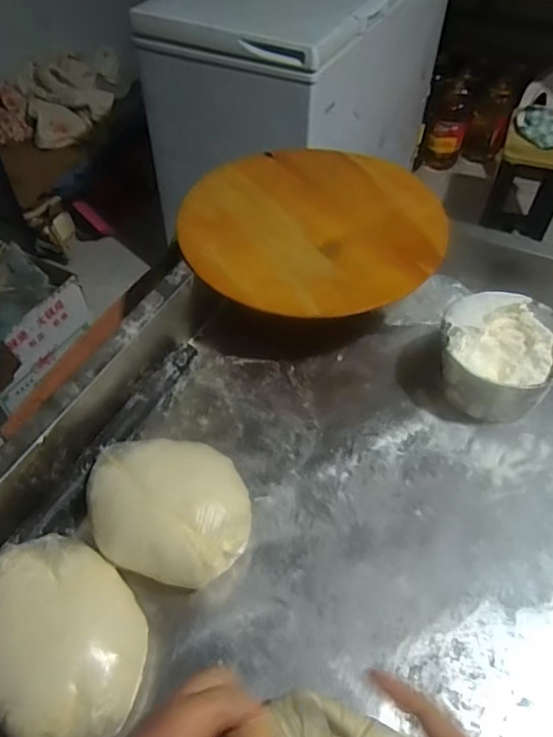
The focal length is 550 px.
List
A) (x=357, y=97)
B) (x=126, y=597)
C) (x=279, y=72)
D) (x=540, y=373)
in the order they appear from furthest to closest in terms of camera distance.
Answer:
(x=357, y=97)
(x=279, y=72)
(x=540, y=373)
(x=126, y=597)

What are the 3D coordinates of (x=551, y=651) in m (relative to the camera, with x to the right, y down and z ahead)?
(0.261, 0.270, 0.520)

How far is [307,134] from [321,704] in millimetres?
1277

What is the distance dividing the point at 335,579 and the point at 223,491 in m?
0.15

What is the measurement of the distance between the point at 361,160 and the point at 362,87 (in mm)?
805

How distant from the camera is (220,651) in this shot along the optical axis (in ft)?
1.69

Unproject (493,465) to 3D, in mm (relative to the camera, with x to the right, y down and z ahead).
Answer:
(253, 115, 654)

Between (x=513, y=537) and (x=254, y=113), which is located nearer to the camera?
(x=513, y=537)

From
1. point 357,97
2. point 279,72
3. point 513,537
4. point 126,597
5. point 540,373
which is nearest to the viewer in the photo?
point 126,597

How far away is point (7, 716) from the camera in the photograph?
0.43 m

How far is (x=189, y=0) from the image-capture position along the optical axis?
1.49m

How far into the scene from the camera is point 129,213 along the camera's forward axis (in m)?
2.27

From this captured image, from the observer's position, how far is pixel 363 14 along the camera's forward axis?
145.9cm

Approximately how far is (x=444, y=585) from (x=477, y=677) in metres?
0.09

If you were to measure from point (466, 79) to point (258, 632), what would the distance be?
2.50 m

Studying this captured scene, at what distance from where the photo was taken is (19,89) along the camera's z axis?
2204mm

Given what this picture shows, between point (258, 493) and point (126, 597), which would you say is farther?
point (258, 493)

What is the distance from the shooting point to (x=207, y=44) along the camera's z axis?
141.0cm

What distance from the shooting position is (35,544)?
0.52 meters

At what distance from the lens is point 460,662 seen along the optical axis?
51.0 cm

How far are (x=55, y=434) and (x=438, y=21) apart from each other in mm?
2035

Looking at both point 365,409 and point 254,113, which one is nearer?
point 365,409

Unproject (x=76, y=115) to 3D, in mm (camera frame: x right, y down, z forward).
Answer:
(-758, -945, 2141)
